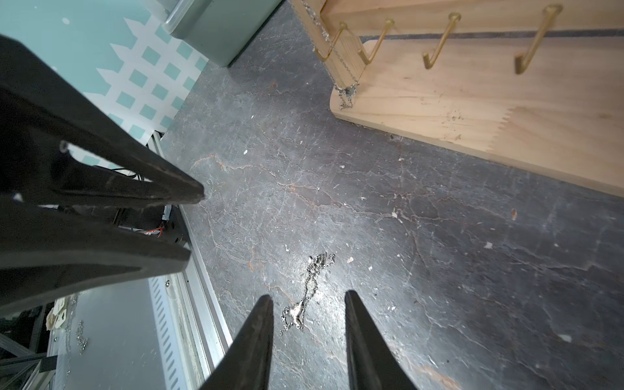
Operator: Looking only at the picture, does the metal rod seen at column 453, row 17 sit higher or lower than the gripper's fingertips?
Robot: higher
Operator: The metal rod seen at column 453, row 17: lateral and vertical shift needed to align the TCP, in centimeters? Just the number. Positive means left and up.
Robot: (-8.2, 11.4)
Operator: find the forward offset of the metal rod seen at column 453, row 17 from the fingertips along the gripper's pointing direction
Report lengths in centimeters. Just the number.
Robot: 8.9
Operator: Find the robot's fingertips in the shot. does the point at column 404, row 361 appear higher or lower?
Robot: lower
